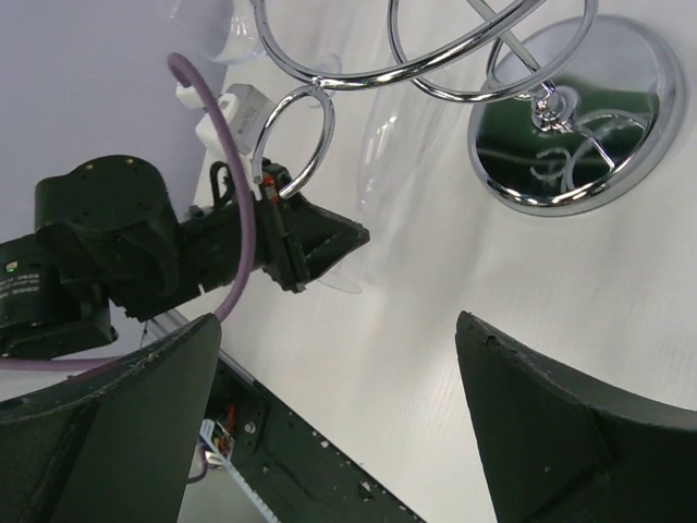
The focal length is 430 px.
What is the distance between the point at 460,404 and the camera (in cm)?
35.1

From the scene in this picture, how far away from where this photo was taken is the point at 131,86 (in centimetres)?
68.2

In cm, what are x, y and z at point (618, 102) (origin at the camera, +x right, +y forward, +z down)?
(18.1, 28.3, -10.9)

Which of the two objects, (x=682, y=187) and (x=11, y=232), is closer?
(x=682, y=187)

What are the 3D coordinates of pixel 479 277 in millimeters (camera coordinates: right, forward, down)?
(109, 355, 10)

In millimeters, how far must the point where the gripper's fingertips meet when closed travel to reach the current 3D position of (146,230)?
142

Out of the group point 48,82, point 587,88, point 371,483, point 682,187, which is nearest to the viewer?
point 682,187

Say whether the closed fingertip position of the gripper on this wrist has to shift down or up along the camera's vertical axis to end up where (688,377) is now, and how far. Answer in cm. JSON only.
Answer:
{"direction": "down", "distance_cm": 4.7}

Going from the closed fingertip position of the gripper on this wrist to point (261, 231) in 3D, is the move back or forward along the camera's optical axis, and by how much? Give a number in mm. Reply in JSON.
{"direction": "forward", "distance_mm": 163}

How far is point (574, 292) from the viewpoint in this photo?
30.3 cm

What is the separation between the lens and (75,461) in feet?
0.222

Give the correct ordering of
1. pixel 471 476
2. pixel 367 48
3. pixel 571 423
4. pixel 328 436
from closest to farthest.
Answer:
pixel 571 423
pixel 471 476
pixel 328 436
pixel 367 48

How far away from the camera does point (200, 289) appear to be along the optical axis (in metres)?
0.311

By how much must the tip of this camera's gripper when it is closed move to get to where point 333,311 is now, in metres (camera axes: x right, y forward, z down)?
(-0.012, 0.319, 0.030)

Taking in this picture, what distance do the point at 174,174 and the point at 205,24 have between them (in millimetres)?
392

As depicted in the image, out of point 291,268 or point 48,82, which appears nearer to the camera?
point 291,268

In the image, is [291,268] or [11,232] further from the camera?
[11,232]

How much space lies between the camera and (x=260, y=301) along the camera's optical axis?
1.849 feet

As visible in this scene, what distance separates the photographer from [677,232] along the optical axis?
26.6cm

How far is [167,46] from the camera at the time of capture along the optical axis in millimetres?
701

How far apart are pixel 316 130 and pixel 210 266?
11.42 inches

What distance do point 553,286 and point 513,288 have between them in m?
0.030

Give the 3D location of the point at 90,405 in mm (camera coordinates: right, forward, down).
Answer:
(-44, 72, 24)

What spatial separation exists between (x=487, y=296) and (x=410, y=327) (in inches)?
3.19

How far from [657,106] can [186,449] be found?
1.055 feet

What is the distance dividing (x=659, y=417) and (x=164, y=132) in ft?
2.635

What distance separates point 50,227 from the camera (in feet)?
0.720
